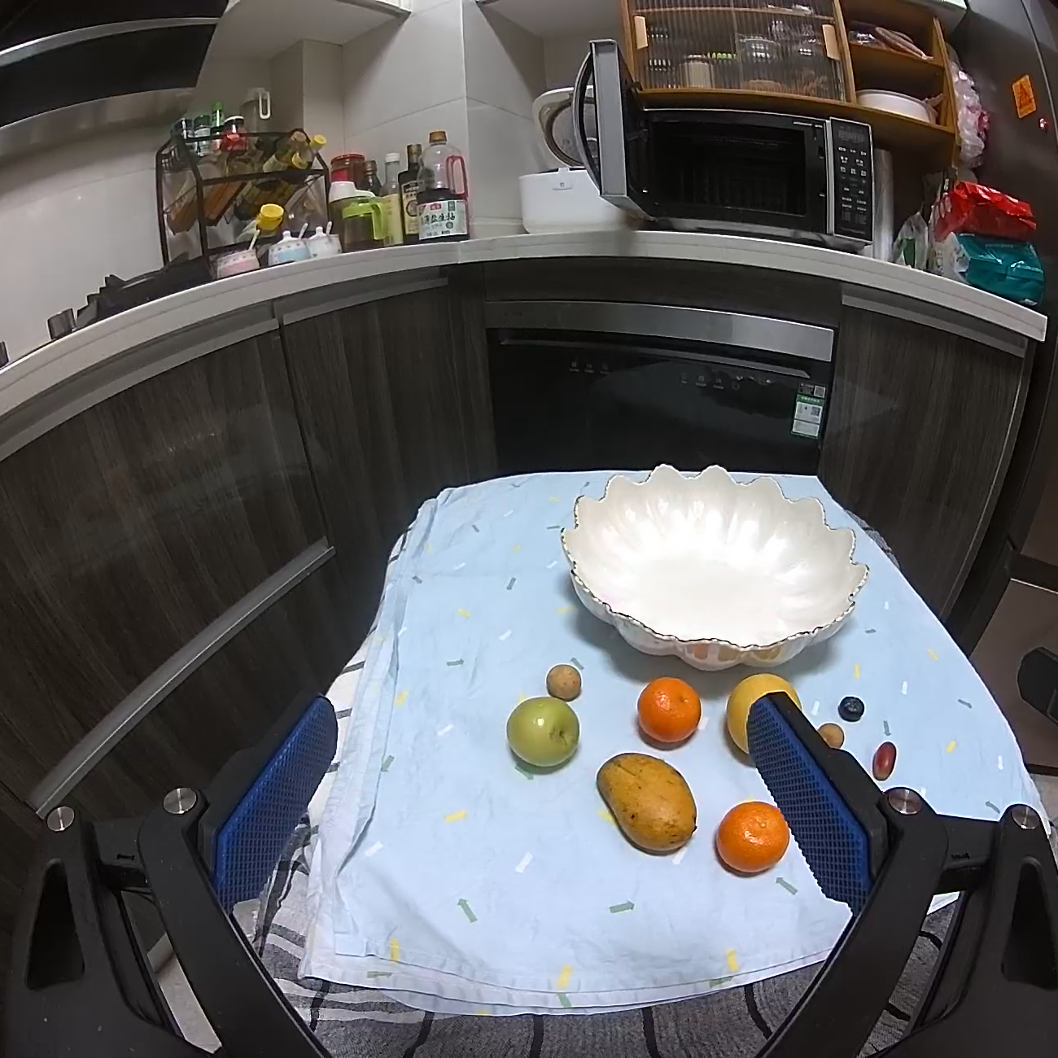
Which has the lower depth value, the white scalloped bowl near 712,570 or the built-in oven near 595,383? It's the white scalloped bowl.
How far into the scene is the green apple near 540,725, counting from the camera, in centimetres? Looks like 31 centimetres.
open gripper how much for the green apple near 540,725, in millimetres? Around 48 millimetres across.
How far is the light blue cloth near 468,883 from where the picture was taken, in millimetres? Around 250 millimetres.
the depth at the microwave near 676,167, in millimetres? Close to 702 millimetres.
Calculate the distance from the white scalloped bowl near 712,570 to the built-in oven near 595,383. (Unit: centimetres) I'd say 44 centimetres.
